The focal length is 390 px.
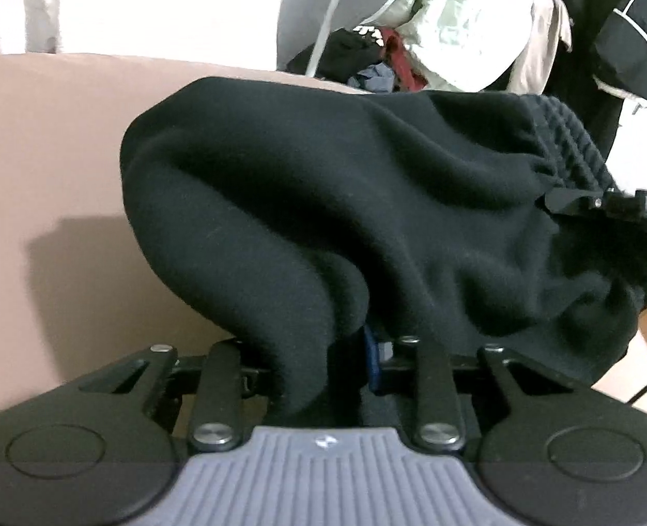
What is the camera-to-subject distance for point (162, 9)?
18.38 inches

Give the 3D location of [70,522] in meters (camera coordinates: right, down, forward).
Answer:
(-0.039, 0.040, 0.039)

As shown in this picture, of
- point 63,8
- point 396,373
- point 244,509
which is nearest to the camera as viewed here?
point 244,509

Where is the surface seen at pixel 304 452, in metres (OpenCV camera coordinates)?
(-0.003, 0.034, 0.063)

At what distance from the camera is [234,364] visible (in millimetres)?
95

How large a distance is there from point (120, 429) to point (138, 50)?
62.0 cm

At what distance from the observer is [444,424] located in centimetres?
6.9

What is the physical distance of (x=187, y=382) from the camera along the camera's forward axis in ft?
0.310

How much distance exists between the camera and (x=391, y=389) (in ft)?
0.334

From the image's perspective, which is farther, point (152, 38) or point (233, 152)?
point (152, 38)

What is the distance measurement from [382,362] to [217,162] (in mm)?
74

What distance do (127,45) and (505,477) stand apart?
0.665 m

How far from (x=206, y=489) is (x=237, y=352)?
5.1 centimetres

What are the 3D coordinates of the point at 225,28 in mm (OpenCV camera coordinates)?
(-160, -379, 529)

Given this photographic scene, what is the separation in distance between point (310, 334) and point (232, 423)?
0.044m

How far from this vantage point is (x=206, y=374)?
0.292 ft

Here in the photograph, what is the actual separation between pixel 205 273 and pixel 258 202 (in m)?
0.027

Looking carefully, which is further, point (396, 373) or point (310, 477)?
point (396, 373)

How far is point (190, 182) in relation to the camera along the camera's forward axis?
0.108 metres

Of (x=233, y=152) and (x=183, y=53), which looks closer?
(x=233, y=152)

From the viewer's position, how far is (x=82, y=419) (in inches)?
2.46

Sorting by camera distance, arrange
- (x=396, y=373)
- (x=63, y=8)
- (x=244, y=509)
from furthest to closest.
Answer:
(x=63, y=8)
(x=396, y=373)
(x=244, y=509)

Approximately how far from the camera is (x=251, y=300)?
10.3 cm
